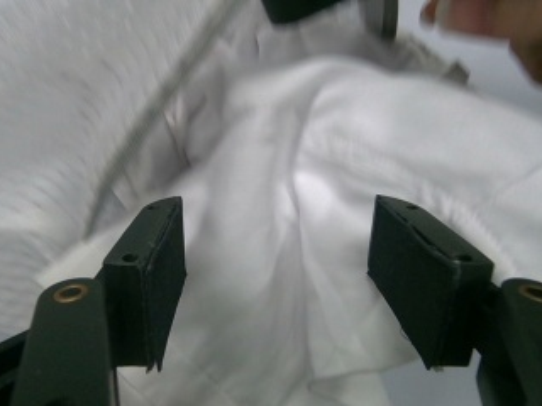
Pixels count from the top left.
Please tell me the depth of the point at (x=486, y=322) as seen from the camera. 0.072 m from the camera.
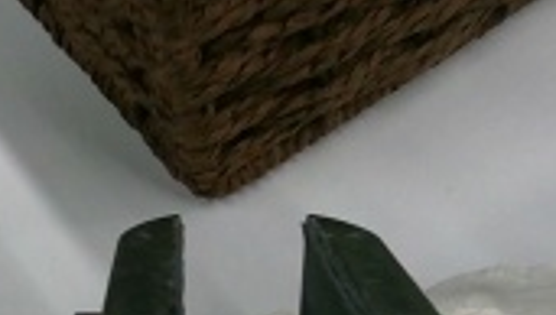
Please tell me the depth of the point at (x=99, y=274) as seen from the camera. 0.151 m from the camera.
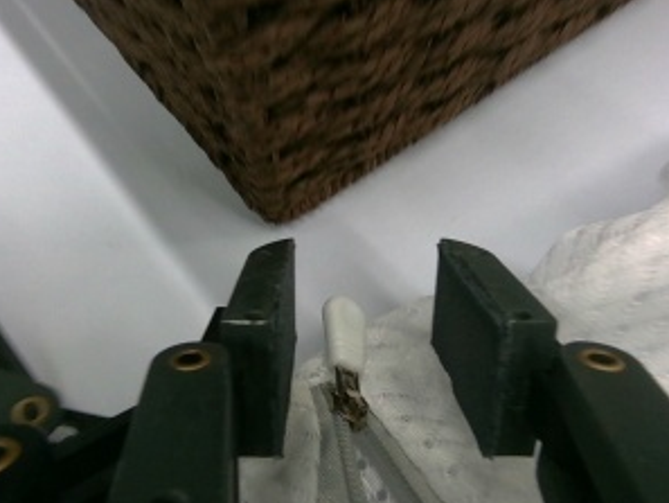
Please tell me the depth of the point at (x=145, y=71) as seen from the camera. 0.162 m from the camera.
